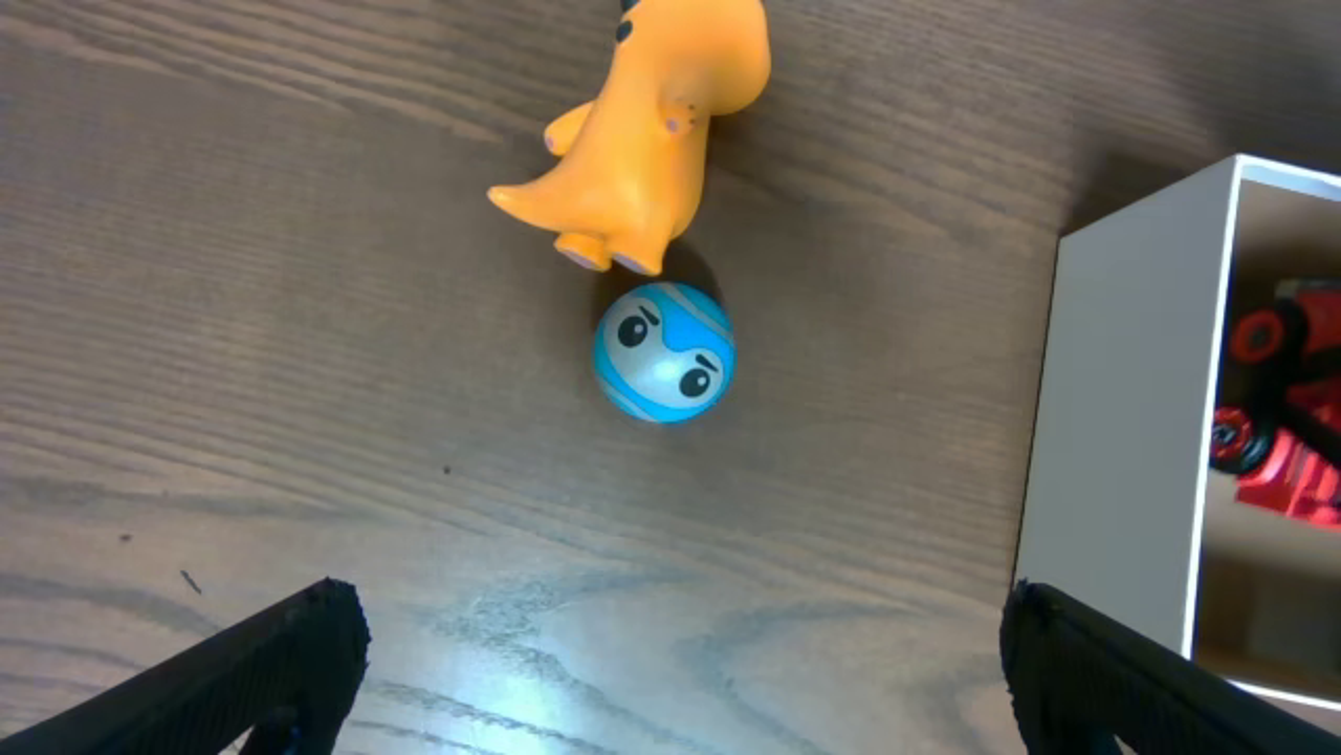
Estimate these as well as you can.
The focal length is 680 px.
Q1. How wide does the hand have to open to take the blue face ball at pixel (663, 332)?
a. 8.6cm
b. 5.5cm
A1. b.

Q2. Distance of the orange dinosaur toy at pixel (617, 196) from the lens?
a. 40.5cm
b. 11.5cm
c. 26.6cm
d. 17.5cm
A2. c.

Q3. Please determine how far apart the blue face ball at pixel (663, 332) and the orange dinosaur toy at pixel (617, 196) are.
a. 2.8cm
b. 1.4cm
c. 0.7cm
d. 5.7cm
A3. d.

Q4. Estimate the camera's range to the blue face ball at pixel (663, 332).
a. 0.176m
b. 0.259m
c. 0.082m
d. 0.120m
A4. b.

